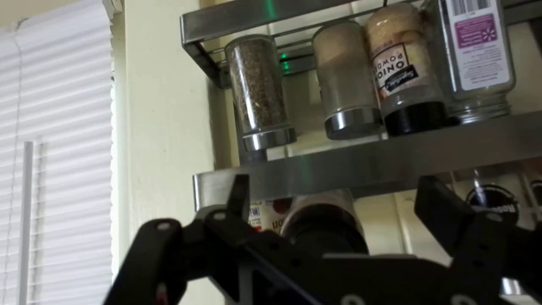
Would a person facing the camera need to reach to their right to get the blind at (55, 49)? Yes.
Suppose a depth sensor's output is colored so far things are bright and near things are dark. Which of the blind at (55, 49) or the jar at (251, 50) shows up darker? The jar.
If a robot misplaced the jar at (251, 50) onto the blind at (55, 49)'s location, which direction in the image fixes it, right or left? Right.
